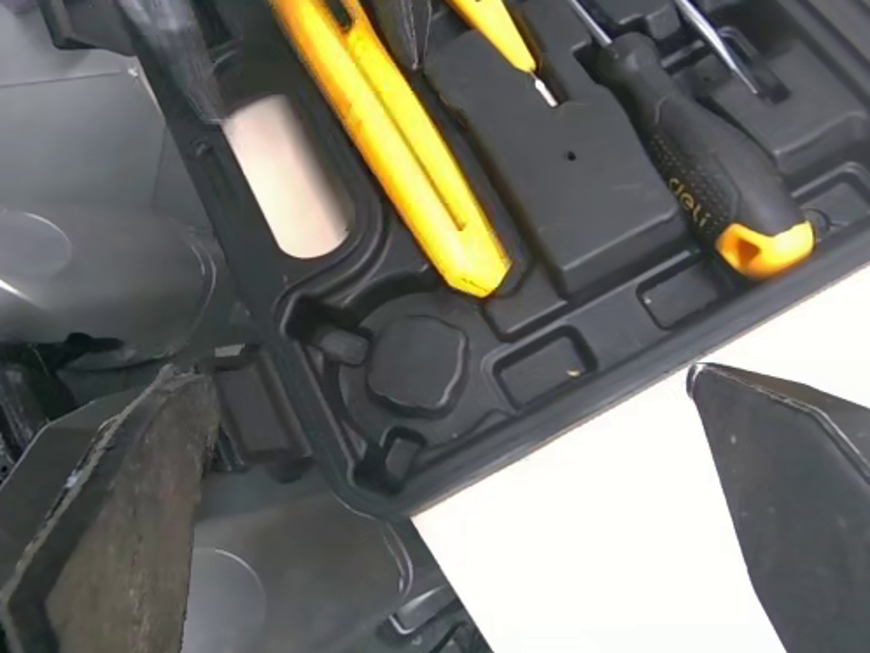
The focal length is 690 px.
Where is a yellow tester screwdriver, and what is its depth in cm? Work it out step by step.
Location: (319, 13)
Endpoints: (354, 139), (418, 100)
Apparent span = √((418 - 354)² + (139 - 100)²) = 75 px
True span ≈ 2.3 cm
Distance from the camera = focal length × true span / apparent span = 690 × 2.3 / 75 = 21.2 cm
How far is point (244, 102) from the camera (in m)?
0.24
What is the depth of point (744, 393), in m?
0.09
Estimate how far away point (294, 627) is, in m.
0.35
